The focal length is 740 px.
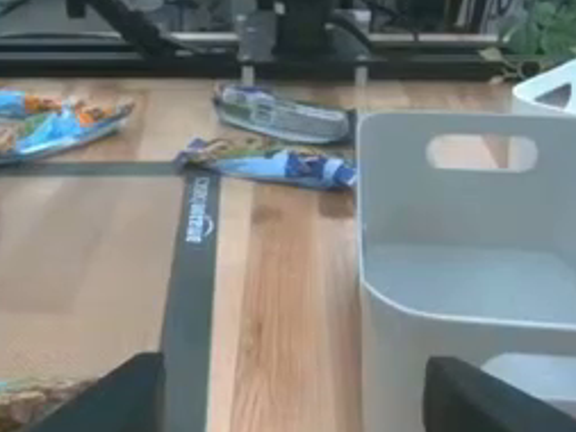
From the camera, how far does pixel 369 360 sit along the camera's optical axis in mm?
268

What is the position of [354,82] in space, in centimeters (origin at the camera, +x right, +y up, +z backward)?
(6.2, 12.8, -73.2)

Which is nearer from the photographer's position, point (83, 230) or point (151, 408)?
point (151, 408)

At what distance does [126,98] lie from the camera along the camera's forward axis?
0.673m

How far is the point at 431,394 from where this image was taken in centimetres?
10.4

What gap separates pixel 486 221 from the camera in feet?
1.410

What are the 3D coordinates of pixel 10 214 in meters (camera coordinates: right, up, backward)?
(-0.179, 0.001, -0.465)

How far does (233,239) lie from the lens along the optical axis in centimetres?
44.8

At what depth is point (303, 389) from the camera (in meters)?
0.329

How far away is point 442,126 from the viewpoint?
0.408m

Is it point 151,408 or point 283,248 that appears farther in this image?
point 283,248

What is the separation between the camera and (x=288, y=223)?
470mm

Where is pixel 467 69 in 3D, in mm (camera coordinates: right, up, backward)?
(173, 142, -744)

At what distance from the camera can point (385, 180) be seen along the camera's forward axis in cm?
42.1

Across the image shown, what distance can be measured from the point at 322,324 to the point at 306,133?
256mm

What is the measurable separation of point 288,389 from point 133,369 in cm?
23.9

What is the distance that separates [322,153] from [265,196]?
90 mm

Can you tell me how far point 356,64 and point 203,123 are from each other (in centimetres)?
19.3

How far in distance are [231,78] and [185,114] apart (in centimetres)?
11.9

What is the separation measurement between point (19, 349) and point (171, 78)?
0.445 meters

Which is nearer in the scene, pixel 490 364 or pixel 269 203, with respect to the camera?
pixel 490 364

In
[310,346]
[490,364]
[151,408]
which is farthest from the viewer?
[310,346]

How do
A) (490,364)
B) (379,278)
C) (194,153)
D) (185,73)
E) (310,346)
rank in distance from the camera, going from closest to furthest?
(490,364)
(310,346)
(379,278)
(194,153)
(185,73)
